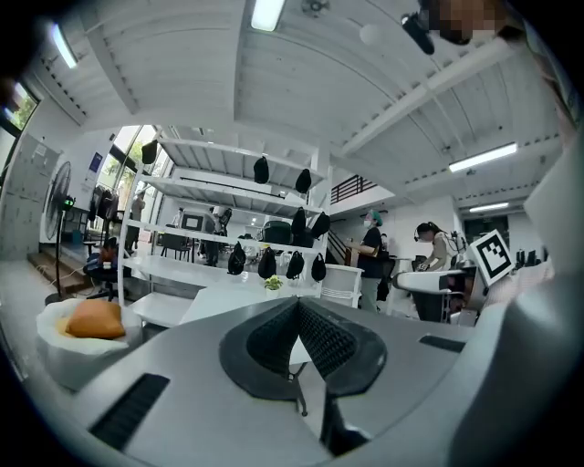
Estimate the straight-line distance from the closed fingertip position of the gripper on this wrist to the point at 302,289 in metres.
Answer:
1.283

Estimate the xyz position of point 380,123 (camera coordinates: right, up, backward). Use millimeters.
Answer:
(1133, 1432, -1367)

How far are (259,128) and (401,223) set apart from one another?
450.3cm

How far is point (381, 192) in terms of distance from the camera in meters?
3.621

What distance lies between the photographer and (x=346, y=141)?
6.640 ft

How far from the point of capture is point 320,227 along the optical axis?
4.228ft

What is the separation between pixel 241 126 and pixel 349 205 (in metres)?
4.174

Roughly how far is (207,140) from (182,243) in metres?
4.172

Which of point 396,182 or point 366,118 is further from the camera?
point 396,182

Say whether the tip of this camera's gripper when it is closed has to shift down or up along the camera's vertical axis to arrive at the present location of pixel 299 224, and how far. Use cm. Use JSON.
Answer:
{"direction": "up", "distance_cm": 11.2}

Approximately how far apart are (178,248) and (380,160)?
4.002 meters

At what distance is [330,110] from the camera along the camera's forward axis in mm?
1485

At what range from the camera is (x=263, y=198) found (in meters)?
1.188

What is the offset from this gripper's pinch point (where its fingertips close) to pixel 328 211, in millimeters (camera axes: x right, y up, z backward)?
(342, 265, -1292)

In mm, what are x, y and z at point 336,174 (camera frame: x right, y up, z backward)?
(1534, 2091, -4734)

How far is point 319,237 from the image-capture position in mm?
1373

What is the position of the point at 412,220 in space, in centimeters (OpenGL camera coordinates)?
(352.4, 33.2, -335.1)

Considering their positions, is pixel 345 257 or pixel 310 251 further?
pixel 345 257

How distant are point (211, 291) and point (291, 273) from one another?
646 mm

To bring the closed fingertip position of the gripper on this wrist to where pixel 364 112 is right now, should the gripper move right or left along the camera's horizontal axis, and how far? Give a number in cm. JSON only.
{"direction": "right", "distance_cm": 93.5}

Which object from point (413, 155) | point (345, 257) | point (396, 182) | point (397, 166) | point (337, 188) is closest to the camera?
point (413, 155)

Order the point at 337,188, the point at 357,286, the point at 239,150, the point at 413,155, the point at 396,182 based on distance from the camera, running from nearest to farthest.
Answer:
the point at 239,150 < the point at 357,286 < the point at 413,155 < the point at 396,182 < the point at 337,188

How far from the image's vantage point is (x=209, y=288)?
32.41 inches

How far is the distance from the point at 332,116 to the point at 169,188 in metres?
2.228

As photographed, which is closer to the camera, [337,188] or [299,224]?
[299,224]

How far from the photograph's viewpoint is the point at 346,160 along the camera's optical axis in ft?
7.368

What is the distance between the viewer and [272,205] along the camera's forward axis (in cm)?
146.3
